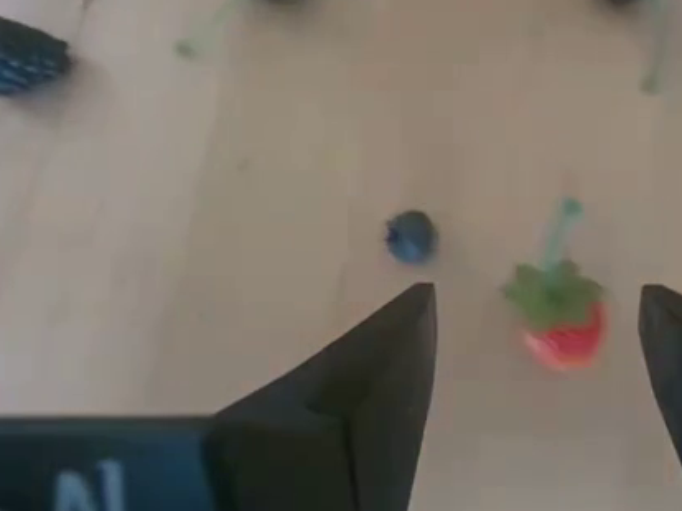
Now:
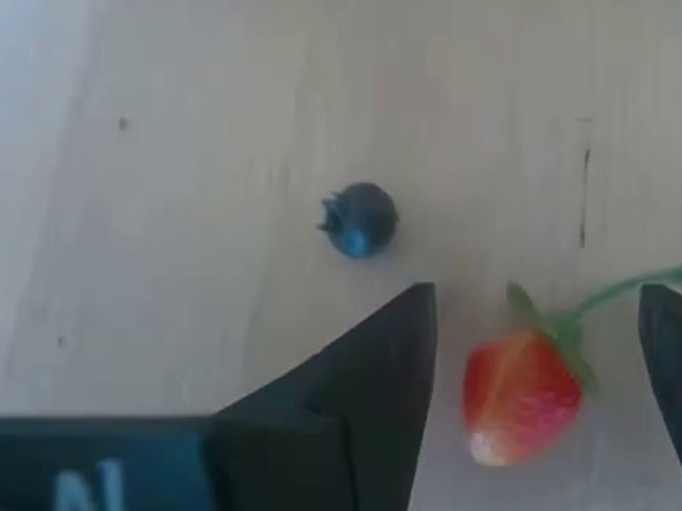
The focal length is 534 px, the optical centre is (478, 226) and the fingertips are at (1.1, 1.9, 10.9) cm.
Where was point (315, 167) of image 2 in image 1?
[379, 199]
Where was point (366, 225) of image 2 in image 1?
[416, 239]
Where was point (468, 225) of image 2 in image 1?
[487, 238]
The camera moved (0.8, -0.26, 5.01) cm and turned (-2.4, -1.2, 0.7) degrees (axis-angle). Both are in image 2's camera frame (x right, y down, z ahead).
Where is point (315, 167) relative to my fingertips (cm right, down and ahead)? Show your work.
Match in image 1: (379, 199)
Lens distortion: small
Corrected for the turn = (379, 199) rotated by (2.4, 1.2, -0.7) degrees = (390, 178)
Disparity in x = 390 - 315 = 75 px
Pixels from centre = 390 - 478 = -88 px
Depth = (focal length × move right - pixels from centre × move ahead) / disparity = (534 × 0.8 - (-88) × 5.01) / 75 = (427.2 - (-440.88)) / 75 = 868.08 / 75 = 11.6 cm
Right of the camera = (x - centre x) × depth / focal length = (315 - 478) × 11.6 / 534 = -3.5 cm
Down from the camera = (y - centre y) × depth / focal length = (167 - 226) × 11.6 / 534 = -1.3 cm
From the fingertips = (right, down, depth) - fingertips = (-3.5, -1.3, 11.6) - (1.1, 1.9, 10.9) = (-4.6, -3.2, 0.7) cm
Would closing now pinch that exact spot? no
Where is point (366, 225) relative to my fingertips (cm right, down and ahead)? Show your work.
Match in image 1: (416, 239)
Lens distortion: small
Corrected for the turn = (416, 239) rotated by (2.4, 1.2, -0.7) degrees = (427, 217)
Disparity in x = 427 - 366 = 61 px
Pixels from centre = 427 - 478 = -51 px
Depth = (focal length × move right - pixels from centre × move ahead) / disparity = (534 × 0.8 - (-51) × 5.01) / 61 = (427.2 - (-255.51)) / 61 = 682.71 / 61 = 11.2 cm
Right of the camera = (x - centre x) × depth / focal length = (366 - 478) × 11.2 / 534 = -2.3 cm
Down from the camera = (y - centre y) × depth / focal length = (225 - 226) × 11.2 / 534 = 0.0 cm
From the fingertips = (right, down, depth) - fingertips = (-2.3, 0.0, 11.2) - (1.1, 1.9, 10.9) = (-3.4, -1.9, 0.3) cm
Would closing now pinch that exact spot? maybe
